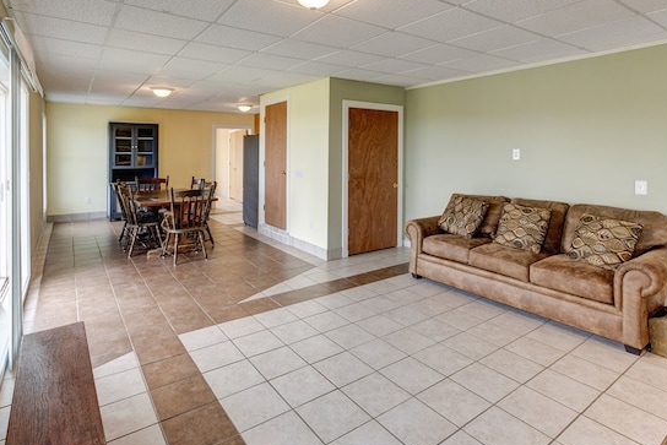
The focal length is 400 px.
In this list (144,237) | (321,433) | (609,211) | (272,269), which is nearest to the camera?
(321,433)

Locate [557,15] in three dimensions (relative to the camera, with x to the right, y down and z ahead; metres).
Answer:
(1.60, -1.49, 2.88)

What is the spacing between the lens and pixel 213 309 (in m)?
3.63

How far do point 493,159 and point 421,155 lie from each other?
3.86 feet

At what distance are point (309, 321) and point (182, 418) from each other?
1404 millimetres

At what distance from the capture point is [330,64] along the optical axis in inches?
176

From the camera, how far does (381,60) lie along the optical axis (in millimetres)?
4265

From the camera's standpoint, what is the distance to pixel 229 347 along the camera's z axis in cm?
293

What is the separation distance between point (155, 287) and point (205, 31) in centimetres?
256

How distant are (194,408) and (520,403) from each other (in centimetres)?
182

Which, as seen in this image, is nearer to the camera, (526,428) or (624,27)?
(526,428)

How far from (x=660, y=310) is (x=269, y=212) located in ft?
17.3

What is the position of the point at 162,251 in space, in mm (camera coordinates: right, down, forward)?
(-2336, 399, 5488)

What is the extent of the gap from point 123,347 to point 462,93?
4.67 metres

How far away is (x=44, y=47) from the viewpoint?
3769 millimetres

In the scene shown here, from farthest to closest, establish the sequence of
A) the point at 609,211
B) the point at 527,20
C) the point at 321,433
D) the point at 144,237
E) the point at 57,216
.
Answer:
the point at 57,216 → the point at 144,237 → the point at 609,211 → the point at 527,20 → the point at 321,433

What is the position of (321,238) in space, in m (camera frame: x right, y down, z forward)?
(-0.16, 0.22, 5.51)

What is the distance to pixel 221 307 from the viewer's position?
3.69m

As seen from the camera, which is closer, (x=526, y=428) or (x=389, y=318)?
(x=526, y=428)

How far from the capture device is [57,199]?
799 cm

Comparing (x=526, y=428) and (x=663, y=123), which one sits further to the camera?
(x=663, y=123)

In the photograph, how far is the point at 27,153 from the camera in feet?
13.9

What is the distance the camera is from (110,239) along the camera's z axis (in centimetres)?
643
